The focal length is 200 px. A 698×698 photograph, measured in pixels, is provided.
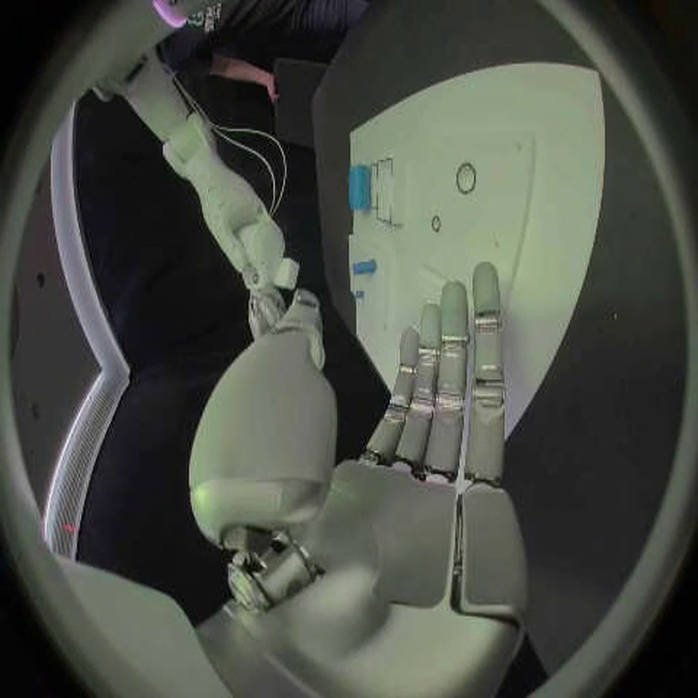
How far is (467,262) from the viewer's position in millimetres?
152

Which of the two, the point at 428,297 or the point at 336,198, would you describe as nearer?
the point at 428,297

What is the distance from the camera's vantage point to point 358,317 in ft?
1.47

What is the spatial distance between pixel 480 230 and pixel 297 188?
0.68 meters

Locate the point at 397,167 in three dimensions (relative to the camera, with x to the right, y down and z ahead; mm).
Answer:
(54, -174, 190)

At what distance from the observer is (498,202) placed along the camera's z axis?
0.351 ft

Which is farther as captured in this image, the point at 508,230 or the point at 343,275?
the point at 343,275

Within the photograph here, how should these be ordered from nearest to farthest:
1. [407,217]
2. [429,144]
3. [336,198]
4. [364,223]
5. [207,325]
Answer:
[429,144]
[407,217]
[364,223]
[336,198]
[207,325]

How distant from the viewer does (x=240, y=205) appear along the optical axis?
283mm

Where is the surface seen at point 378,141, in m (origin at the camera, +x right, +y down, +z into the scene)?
(0.038, -0.242, 0.219)

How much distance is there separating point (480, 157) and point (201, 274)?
111.2 cm

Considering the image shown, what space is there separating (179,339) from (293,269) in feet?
3.59

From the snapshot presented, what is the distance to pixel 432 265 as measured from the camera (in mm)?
197

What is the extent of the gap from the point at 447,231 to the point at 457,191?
34 mm

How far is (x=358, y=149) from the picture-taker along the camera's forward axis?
27.1 cm

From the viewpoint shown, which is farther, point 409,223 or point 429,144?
point 409,223

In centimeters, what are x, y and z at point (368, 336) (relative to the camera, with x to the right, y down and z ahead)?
(3.5, -2.5, 41.8)

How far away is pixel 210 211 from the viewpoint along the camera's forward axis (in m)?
0.27

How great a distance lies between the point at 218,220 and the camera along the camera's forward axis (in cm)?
27.1

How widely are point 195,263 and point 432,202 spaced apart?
1.06 metres

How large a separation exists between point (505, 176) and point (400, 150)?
0.471 feet

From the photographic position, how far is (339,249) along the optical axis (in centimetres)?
49.6

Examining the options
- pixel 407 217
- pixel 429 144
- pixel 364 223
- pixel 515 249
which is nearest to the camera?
pixel 515 249
